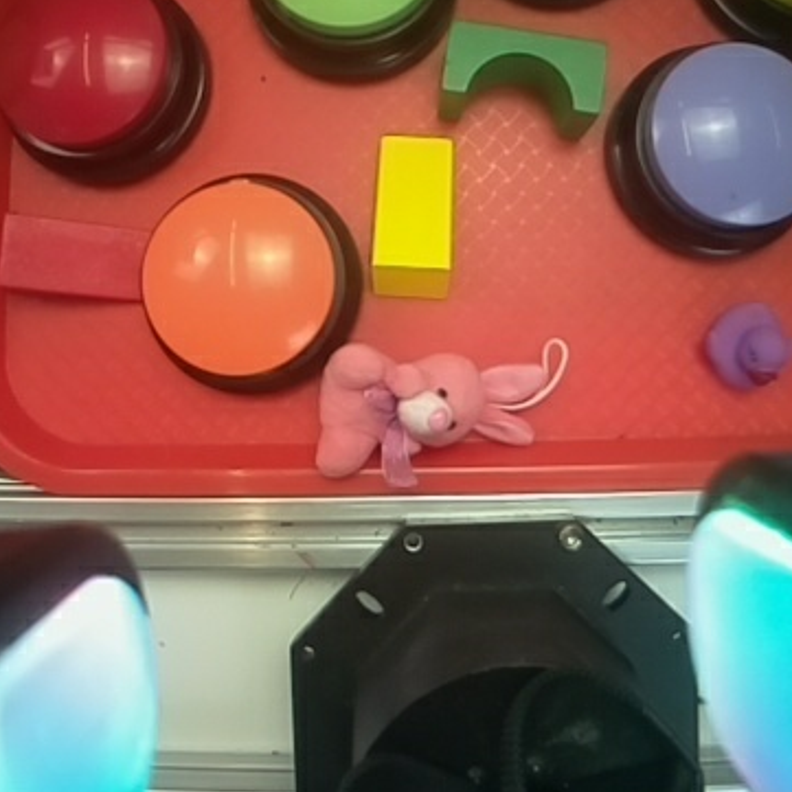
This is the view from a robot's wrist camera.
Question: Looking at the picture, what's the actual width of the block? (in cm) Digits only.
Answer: 3.1

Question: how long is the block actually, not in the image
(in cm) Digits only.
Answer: 6.4

